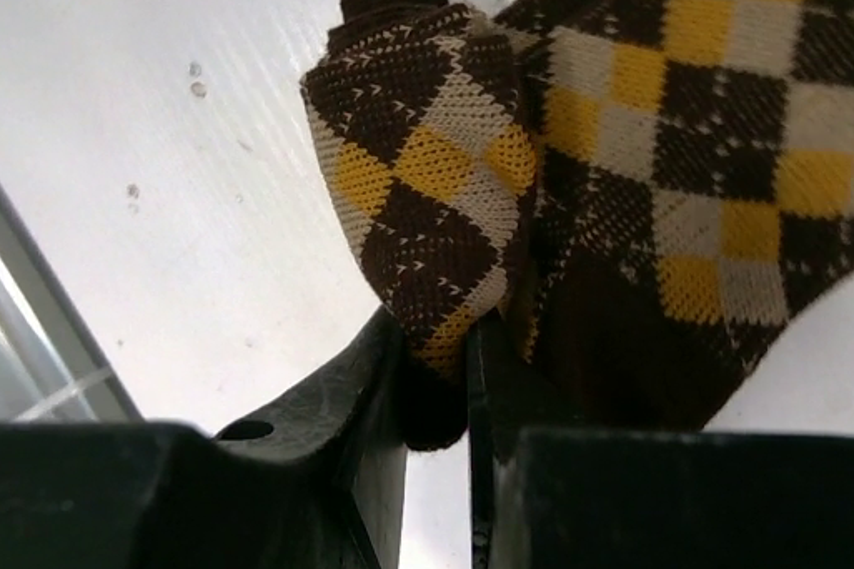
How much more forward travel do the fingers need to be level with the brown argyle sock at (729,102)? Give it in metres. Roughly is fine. 0.02
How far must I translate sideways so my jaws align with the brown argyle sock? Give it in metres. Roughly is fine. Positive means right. 0.06
